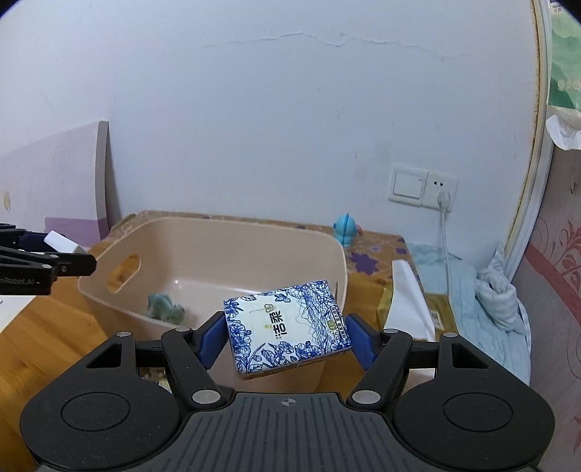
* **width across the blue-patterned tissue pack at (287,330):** 56 millimeters
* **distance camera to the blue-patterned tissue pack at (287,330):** 125 millimeters
